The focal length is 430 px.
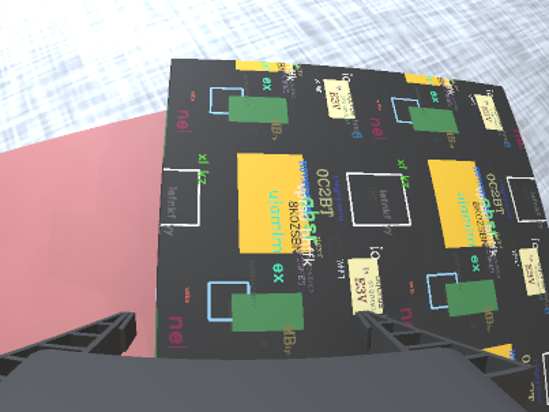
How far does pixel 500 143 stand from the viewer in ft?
0.766

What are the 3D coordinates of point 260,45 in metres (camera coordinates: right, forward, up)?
(-0.008, 0.273, 0.106)

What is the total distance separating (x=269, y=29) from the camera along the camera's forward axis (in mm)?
280

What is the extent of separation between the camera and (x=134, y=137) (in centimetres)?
23.1

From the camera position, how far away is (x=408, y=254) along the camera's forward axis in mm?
196

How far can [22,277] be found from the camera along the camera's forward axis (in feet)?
0.626

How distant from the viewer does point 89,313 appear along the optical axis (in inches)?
7.53

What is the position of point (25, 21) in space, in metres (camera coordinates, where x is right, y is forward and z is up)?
(-0.179, 0.254, 0.132)

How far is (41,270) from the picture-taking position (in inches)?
7.64

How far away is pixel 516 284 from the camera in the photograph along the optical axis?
19.9cm

